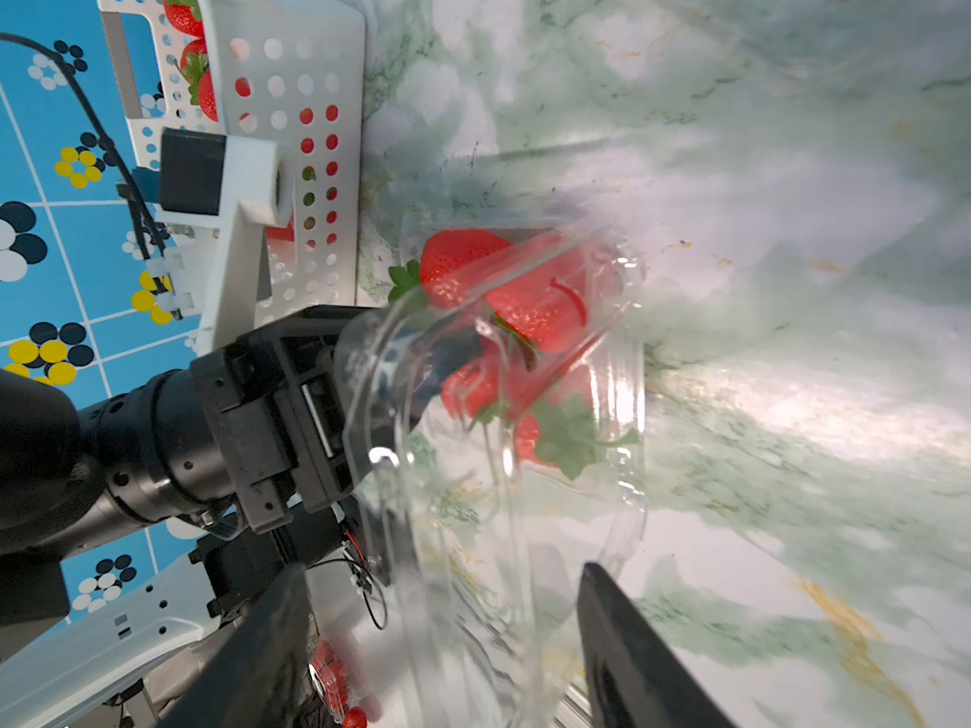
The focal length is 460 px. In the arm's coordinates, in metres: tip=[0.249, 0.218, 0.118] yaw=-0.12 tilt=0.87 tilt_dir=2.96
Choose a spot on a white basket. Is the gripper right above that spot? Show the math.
White basket: pixel (283, 38)
Where the gripper would land: (670, 400)
Offset right in the image ≈ -0.179 m
Offset up in the image ≈ 0.113 m
Image right, in the arm's axes = (cos(yaw), sin(yaw)) = (cos(-0.12), sin(-0.12)) = (0.993, -0.120)
Image up, in the arm's axes = (-sin(yaw), cos(yaw)) = (0.120, 0.993)
Move = offset right × image right + offset up × image up = -0.179 × (0.993, -0.120) + 0.113 × (0.120, 0.993) = (-0.164, 0.134) m
New position = tip + move = (0.249, 0.218) + (-0.164, 0.134) = (0.085, 0.352) m
Length of the move = √((-0.164)² + 0.134²) = 0.212 m
Lined up (within 0.02 m)? 0.212 ≥ 0.02, so no
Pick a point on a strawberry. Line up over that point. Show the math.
Strawberry: pixel (178, 21)
Where the gripper would land: (670, 400)
Offset right in the image ≈ -0.409 m
Offset up in the image ≈ 0.146 m
Image right, in the arm's axes = (cos(yaw), sin(yaw)) = (cos(-0.12), sin(-0.12)) = (0.993, -0.120)
Image up, in the arm's axes = (-sin(yaw), cos(yaw)) = (0.120, 0.993)
Move = offset right × image right + offset up × image up = -0.409 × (0.993, -0.120) + 0.146 × (0.120, 0.993) = (-0.389, 0.194) m
New position = tip + move = (0.249, 0.218) + (-0.389, 0.194) = (-0.140, 0.412) m
Length of the move = √((-0.389)² + 0.194²) = 0.435 m
Lined up to begin with (within 0.02 m)? 0.435 ≥ 0.02, so no
